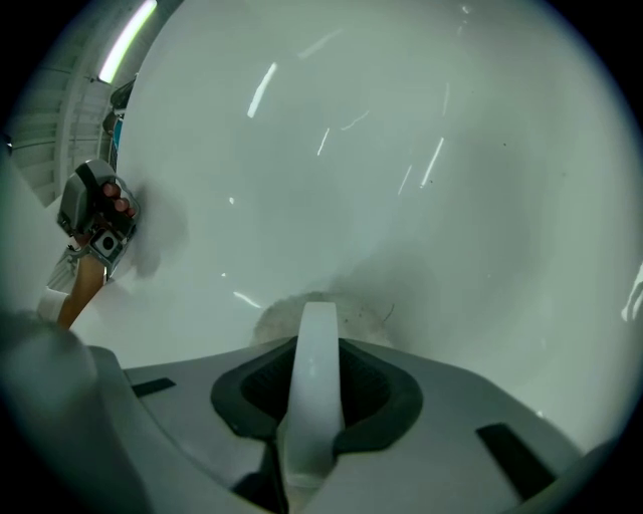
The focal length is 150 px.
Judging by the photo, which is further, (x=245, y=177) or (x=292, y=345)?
(x=245, y=177)

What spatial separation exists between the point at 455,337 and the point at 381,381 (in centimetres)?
12.9

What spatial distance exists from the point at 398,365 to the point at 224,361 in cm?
8.9

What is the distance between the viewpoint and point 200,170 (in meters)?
0.134

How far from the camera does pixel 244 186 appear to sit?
13.6 centimetres

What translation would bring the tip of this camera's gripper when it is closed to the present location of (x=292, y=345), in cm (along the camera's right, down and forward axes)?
(-1.2, 0.3, -1.1)

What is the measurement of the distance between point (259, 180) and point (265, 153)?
2.8cm

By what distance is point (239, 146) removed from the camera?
125 millimetres

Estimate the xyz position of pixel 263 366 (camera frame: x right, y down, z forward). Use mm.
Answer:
(-29, 53, 67)

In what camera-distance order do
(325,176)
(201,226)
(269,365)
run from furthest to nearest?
(201,226) → (325,176) → (269,365)

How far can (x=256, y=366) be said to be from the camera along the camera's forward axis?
65 mm

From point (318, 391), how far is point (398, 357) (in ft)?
0.157

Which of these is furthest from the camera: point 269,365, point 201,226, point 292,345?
point 201,226

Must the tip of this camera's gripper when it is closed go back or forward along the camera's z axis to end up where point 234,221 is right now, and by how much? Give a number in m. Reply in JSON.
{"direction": "forward", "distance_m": 0.044}

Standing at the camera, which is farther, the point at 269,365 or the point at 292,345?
the point at 292,345

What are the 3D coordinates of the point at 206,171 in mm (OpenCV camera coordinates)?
(-131, -105, 134)

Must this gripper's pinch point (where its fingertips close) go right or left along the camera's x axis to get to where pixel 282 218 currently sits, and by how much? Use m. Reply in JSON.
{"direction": "left", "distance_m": 0.030}

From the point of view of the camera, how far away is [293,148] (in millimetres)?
123

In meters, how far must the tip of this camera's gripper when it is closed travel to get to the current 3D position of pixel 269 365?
0.041

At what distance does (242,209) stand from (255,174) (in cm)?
3.9

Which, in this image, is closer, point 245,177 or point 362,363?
point 362,363

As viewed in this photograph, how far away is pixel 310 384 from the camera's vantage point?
73 mm

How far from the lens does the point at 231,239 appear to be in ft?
0.519

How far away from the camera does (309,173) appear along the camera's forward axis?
5.01 inches

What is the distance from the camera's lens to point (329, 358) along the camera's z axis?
0.282 feet

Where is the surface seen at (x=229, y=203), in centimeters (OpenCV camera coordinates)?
(-9.9, -6.5, 14.4)
